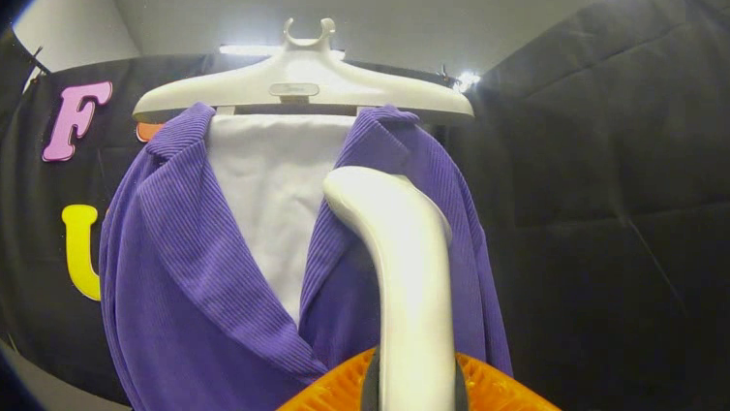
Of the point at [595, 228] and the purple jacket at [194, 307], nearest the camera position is the purple jacket at [194, 307].
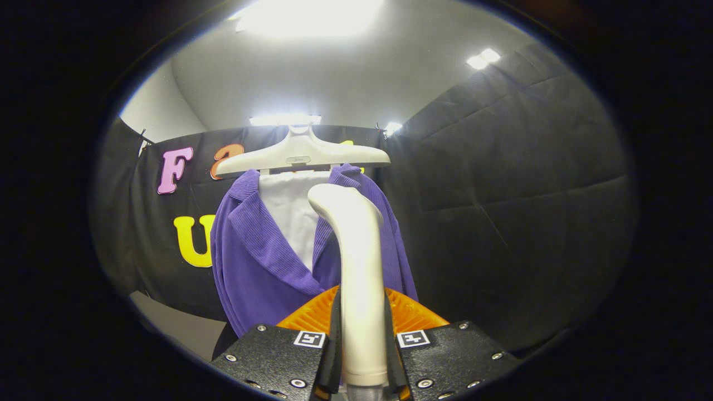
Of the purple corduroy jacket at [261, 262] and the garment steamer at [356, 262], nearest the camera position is the garment steamer.
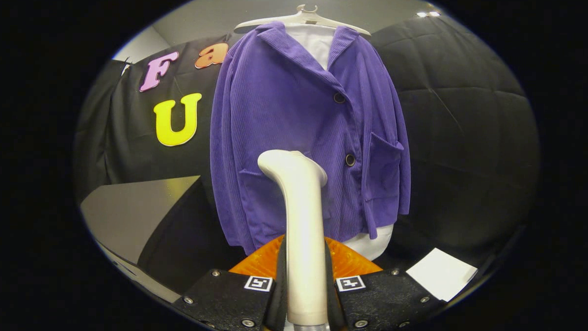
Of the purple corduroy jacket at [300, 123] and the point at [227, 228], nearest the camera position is the purple corduroy jacket at [300, 123].
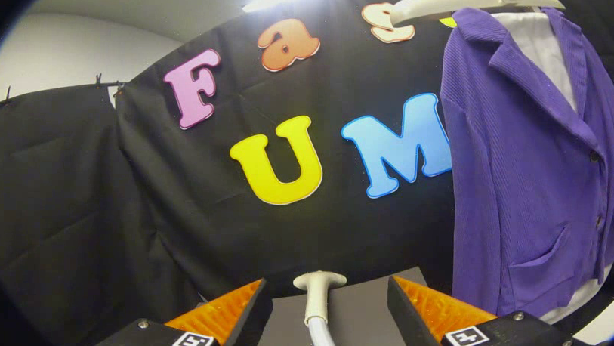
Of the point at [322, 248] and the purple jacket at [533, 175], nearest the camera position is the purple jacket at [533, 175].
